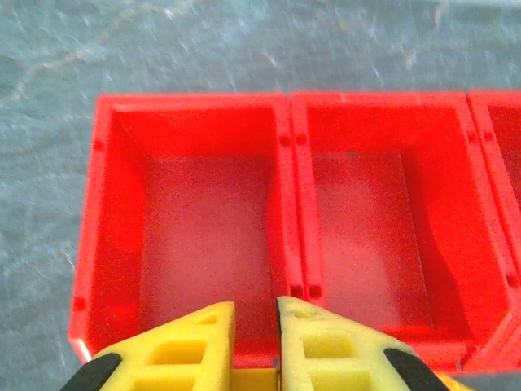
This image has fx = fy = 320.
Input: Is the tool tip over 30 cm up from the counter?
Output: No.
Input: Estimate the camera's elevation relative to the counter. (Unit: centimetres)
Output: Approximately 25.5 cm.
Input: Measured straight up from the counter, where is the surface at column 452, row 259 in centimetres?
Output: Approximately 4.2 cm.
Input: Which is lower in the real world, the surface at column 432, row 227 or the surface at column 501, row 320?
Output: The surface at column 432, row 227.
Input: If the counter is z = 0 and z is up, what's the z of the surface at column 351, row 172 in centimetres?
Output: Approximately 0.0 cm.
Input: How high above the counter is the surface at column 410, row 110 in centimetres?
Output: Approximately 7.2 cm.
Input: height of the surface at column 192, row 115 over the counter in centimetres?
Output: Approximately 7.1 cm.
